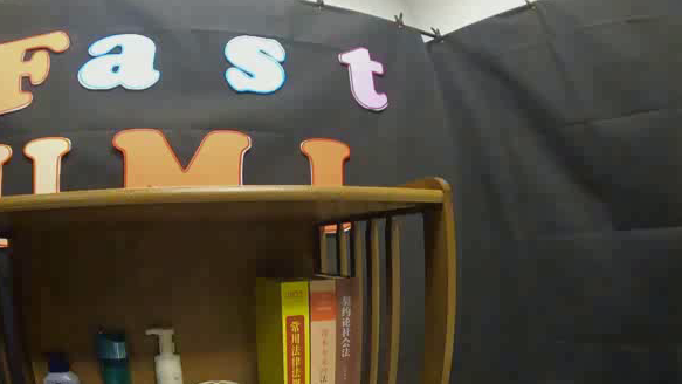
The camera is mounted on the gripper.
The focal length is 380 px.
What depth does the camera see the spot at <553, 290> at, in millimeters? 1205
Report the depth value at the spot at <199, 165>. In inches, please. 42.5
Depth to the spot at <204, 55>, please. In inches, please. 47.1
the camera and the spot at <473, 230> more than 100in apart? no
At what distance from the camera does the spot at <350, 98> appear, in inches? 57.2
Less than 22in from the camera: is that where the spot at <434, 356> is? yes
